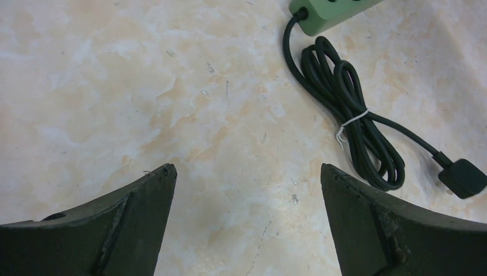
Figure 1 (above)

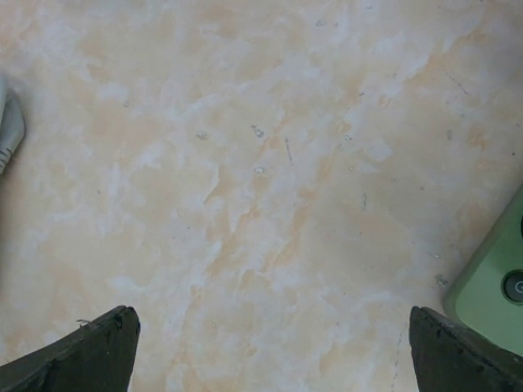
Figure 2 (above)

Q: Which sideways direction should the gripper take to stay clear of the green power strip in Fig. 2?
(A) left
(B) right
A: A
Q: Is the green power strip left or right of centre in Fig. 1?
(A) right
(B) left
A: A
